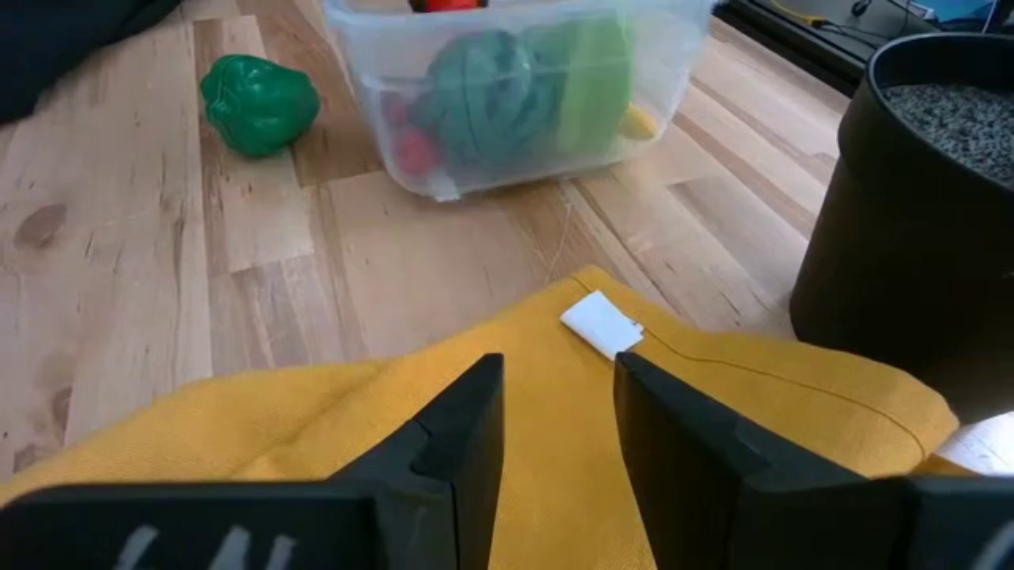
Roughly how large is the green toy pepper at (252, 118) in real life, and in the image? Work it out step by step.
Actual size ≈ 4.8 cm
Opposite edges: (240, 154), (272, 61)
Size in pixels = sqrt((272 - 240)^2 + (154 - 61)^2) = 98 px
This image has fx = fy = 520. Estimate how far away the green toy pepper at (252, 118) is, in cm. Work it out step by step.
Depth = focal length * actual size / size in pixels = 520 * 4.8 / 98 = 25.5 cm
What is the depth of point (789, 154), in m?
0.31
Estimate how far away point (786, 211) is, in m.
0.27
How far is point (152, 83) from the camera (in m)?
0.32
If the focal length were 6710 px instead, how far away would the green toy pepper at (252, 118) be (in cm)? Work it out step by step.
Depth = focal length * actual size / size in pixels = 6710 * 4.8 / 98 = 328.7 cm
